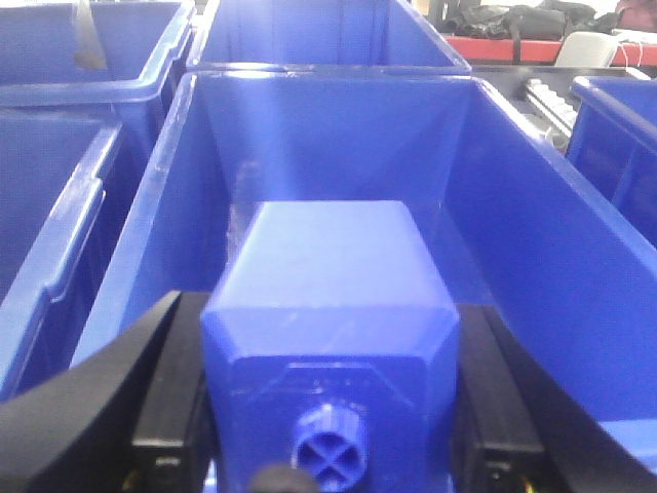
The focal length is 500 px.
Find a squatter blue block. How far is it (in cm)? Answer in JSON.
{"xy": [332, 318], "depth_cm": 8.4}
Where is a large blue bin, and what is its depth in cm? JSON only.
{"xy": [145, 36], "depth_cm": 73.4}
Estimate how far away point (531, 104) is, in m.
0.99
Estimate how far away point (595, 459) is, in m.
0.07
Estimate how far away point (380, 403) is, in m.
0.08
